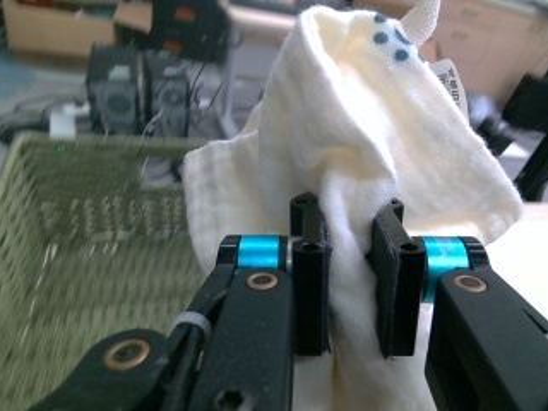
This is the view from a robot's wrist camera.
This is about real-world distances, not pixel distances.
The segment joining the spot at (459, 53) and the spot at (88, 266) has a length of 313 centimetres.
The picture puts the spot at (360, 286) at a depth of 9 centimetres.
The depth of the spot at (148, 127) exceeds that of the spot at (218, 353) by 147 centimetres.
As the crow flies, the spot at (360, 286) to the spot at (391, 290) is 1 centimetre.
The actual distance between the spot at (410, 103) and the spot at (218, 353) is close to 10 centimetres.
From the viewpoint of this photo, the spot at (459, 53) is 275 centimetres away.
